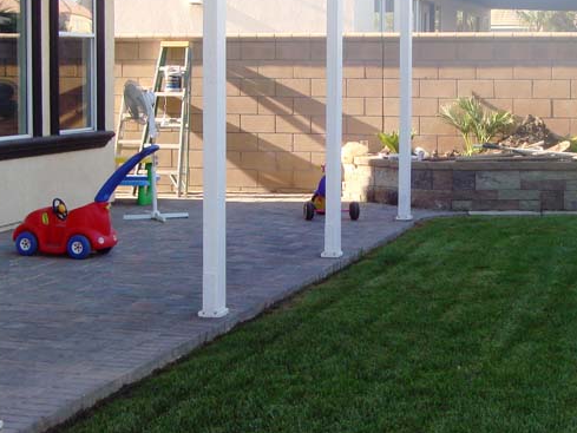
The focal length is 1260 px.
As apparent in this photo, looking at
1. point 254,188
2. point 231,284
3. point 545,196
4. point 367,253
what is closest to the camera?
point 231,284

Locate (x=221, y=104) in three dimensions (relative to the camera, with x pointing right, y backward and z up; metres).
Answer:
(-0.41, -7.74, 0.69)

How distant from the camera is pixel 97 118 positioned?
44.3ft

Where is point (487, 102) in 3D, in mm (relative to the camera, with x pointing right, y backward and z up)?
(2394, -14992, 1374)

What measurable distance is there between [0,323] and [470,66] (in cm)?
878

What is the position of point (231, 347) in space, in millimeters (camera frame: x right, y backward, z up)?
(-313, -7058, -730)

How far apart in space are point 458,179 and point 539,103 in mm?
1862

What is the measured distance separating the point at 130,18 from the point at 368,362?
14.0m

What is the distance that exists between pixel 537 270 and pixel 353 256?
1.55m

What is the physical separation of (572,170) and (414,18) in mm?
10063

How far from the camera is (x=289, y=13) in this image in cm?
1959

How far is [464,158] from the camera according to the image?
14.2 meters

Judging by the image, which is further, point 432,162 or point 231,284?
point 432,162

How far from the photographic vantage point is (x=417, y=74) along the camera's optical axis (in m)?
15.2

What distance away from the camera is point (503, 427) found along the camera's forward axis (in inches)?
212

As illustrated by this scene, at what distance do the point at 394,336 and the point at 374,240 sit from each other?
397cm

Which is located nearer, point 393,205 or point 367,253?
point 367,253

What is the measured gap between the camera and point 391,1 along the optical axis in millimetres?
22157

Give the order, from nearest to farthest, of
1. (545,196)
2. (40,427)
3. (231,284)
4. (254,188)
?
1. (40,427)
2. (231,284)
3. (545,196)
4. (254,188)

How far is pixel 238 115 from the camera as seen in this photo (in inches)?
624

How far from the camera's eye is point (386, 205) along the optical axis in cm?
1400

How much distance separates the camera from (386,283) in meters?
9.02

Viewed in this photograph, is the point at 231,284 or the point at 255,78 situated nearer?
the point at 231,284
